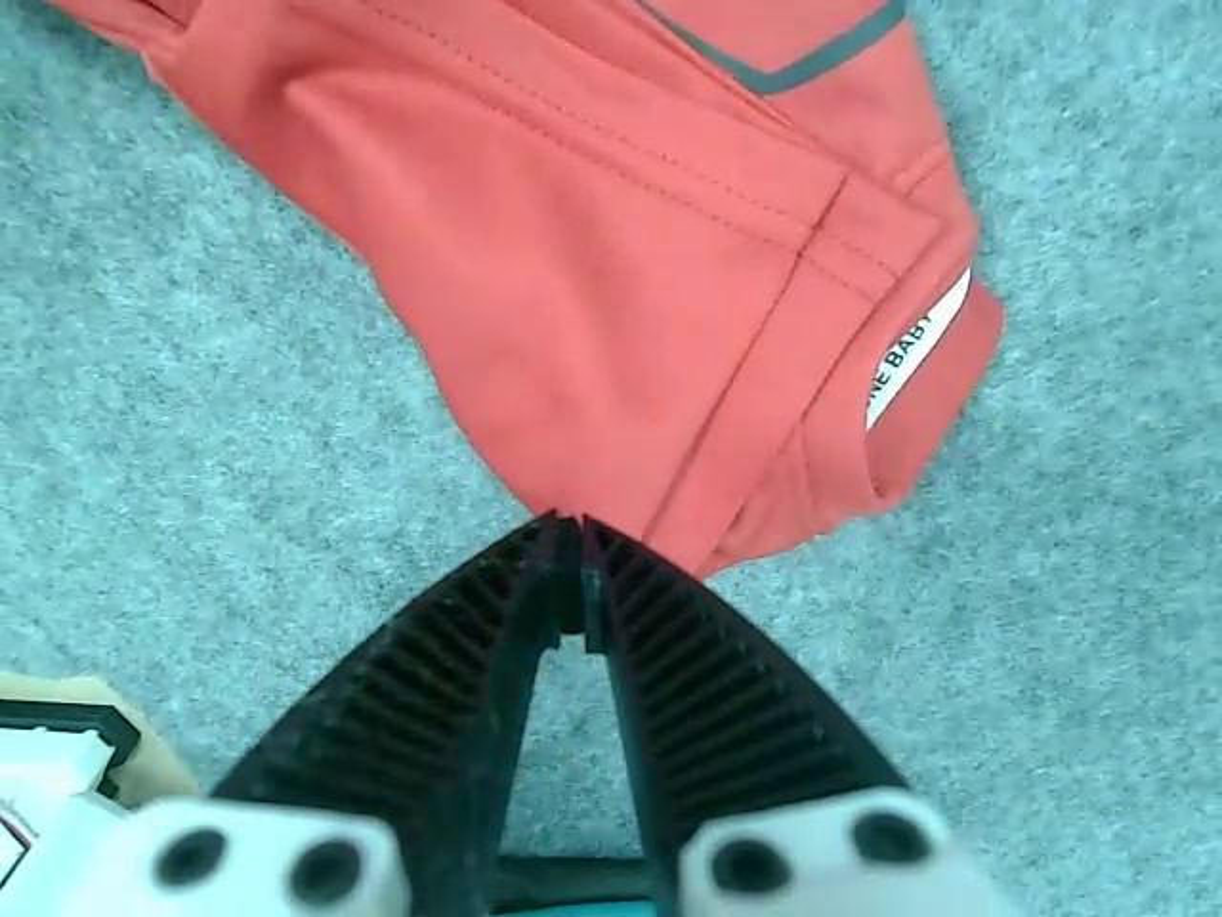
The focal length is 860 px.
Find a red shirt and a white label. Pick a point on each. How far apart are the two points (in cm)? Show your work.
Red shirt: at (631, 251), depth ≈ 18.2 cm
White label: at (915, 346), depth ≈ 18.8 cm
Gap across the image ≈ 6.5 cm
Depth gap = 18.8 − 18.2 = 0.6 cm
Distance = √(gap across the image² + depth gap²) = √(6.5² + 0.6²) = 6.5 cm
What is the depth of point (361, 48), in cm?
16.8
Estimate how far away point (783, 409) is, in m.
0.192
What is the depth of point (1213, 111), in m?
0.172
